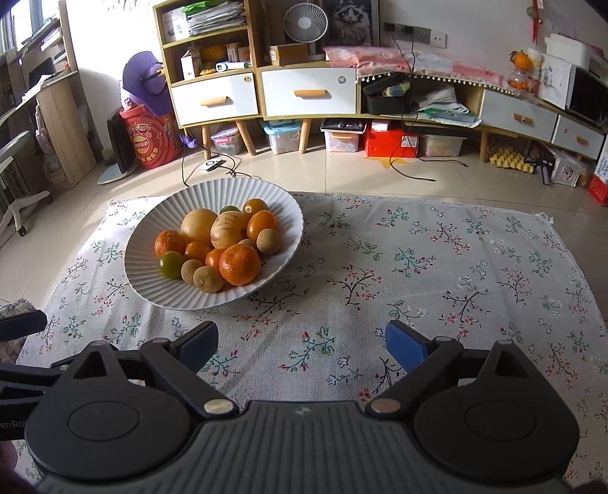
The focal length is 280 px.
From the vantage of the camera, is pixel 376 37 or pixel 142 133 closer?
pixel 376 37

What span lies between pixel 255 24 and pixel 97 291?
3.375 ft

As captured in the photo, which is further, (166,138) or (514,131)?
(166,138)

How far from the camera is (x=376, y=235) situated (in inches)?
12.90

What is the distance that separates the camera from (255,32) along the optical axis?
78.7cm

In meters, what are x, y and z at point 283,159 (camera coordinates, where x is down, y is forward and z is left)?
(-0.418, 1.147, 0.077)

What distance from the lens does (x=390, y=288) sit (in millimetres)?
271

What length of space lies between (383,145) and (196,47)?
0.90 m

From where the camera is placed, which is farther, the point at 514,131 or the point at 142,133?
the point at 142,133

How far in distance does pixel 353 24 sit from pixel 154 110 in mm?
953

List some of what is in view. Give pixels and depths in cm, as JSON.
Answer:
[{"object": "fruit-filled bowl", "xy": [151, 236], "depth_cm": 31.0}, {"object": "red tub", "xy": [151, 140], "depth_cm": 113.2}, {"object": "white fan", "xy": [306, 22], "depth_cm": 81.0}]

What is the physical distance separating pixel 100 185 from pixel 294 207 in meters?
1.44

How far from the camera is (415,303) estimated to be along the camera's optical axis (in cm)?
25.8

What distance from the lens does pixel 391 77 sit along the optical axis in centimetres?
84.8

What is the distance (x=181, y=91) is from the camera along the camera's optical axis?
0.93 metres

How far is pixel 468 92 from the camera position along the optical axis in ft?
2.92

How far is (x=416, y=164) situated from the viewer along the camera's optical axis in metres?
1.07

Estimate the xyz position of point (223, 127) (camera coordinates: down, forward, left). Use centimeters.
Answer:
(-58.0, 112.4, 34.4)
